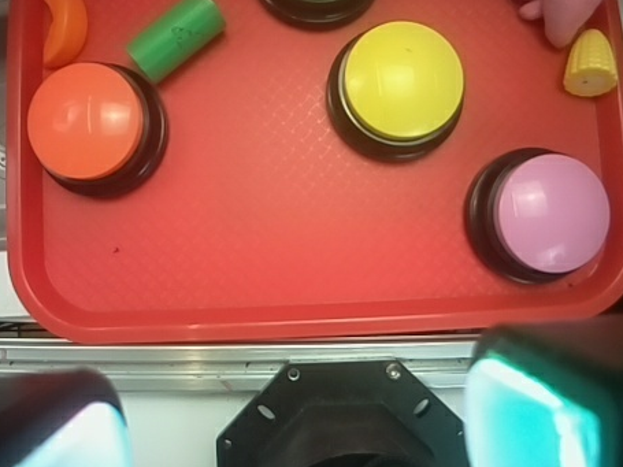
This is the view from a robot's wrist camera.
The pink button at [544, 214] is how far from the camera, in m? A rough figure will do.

0.27 metres

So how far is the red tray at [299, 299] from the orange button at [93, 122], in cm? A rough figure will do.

17 centimetres

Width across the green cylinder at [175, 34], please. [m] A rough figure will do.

0.03 metres

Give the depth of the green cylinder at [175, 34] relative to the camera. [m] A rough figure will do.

0.27 metres

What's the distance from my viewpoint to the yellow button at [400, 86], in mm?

267 millimetres

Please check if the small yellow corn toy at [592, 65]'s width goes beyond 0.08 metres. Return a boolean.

False

